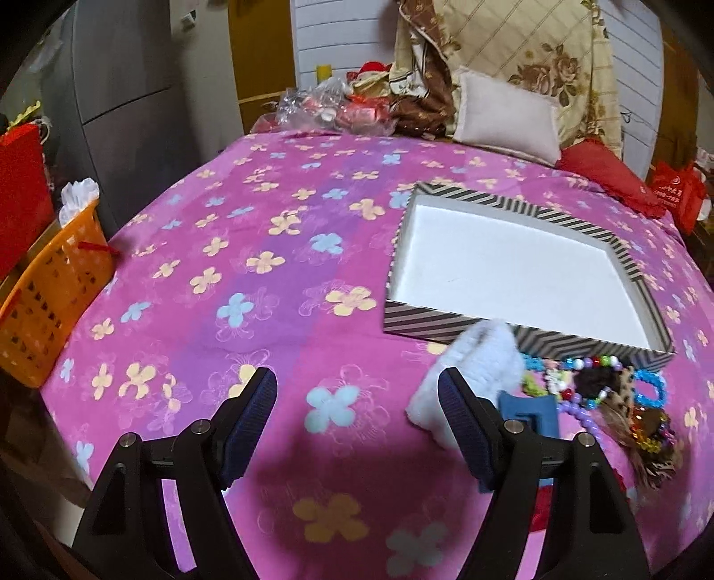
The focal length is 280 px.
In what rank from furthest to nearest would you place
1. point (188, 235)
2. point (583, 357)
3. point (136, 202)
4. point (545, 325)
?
point (136, 202), point (188, 235), point (545, 325), point (583, 357)

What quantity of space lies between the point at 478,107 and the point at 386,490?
1.058 meters

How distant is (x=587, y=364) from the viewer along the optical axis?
0.166 m

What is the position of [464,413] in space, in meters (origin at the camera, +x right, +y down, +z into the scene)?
(0.037, 0.040, 0.085)

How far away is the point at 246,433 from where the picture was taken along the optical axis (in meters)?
0.080

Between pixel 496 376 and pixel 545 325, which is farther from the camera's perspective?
pixel 545 325

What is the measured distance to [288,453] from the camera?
0.155 meters

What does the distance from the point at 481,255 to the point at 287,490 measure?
0.287 metres

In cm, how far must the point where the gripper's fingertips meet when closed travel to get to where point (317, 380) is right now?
7.3

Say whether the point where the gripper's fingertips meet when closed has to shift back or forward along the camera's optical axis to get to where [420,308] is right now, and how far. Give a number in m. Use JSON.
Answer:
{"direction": "forward", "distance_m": 0.057}

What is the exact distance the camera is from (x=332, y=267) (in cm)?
27.8

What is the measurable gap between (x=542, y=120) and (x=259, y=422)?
114.4 centimetres

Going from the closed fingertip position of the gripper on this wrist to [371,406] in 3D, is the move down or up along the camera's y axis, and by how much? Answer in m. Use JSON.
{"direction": "down", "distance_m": 0.038}

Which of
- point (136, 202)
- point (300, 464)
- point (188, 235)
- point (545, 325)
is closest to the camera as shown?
point (300, 464)

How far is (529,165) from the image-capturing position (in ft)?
1.741

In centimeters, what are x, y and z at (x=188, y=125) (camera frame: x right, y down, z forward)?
(-100.0, -103.2, 114.5)

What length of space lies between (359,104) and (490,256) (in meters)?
0.792

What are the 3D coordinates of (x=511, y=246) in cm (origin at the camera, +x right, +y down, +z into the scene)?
(18.8, -6.6, 29.4)

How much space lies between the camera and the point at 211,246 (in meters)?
0.319

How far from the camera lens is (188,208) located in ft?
1.365

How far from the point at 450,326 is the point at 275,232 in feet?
0.804

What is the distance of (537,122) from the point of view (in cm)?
66.1

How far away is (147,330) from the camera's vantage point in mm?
227

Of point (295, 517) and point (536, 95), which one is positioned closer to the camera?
point (295, 517)

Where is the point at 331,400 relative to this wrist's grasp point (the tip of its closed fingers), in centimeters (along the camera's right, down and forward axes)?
(-1.8, 3.5, 5.1)

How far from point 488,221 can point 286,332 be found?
0.292 metres

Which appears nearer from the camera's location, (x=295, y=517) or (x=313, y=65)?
(x=295, y=517)
